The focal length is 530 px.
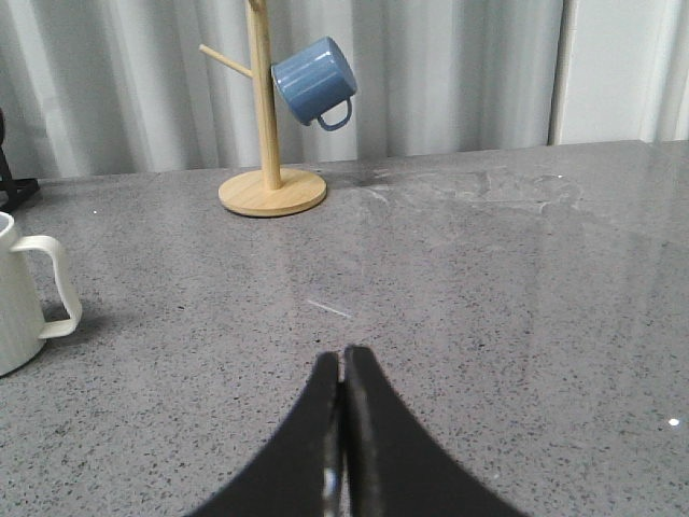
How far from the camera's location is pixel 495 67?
0.735 metres

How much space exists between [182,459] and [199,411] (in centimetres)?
3.5

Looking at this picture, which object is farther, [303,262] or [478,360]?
[303,262]

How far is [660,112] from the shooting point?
725 millimetres

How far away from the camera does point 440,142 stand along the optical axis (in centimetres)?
77.3

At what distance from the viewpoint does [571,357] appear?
349 mm

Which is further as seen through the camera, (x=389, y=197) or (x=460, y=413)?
(x=389, y=197)

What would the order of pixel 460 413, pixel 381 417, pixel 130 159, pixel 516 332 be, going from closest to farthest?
pixel 381 417 < pixel 460 413 < pixel 516 332 < pixel 130 159

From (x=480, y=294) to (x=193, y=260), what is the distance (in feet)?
0.874

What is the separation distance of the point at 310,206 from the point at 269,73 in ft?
0.484

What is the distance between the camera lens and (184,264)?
1.640 feet

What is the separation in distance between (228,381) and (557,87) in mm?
615

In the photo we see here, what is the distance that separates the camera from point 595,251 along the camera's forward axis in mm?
473

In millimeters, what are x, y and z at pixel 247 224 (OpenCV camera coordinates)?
(-102, -23, 573)

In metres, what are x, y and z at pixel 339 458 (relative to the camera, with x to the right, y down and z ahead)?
(0.000, 0.033, 0.082)

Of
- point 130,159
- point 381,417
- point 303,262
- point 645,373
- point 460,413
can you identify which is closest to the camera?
point 381,417

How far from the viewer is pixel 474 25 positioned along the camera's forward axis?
0.703 m

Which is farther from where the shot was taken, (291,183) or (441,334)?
(291,183)

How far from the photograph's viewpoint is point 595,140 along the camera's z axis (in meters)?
0.751

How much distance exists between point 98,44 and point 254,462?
2.522 feet

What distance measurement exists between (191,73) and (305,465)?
0.739 meters

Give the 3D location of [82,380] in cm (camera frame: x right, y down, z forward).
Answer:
(-17.3, 9.0, 35.7)

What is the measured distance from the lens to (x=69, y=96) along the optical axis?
2.350ft
